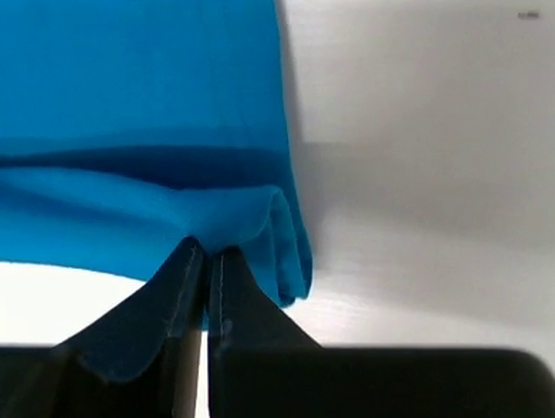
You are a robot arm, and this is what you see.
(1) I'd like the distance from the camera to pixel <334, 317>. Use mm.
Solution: 219 mm
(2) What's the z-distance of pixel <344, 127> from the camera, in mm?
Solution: 154 mm
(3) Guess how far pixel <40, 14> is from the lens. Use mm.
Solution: 141 mm
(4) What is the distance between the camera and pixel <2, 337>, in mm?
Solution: 318 mm
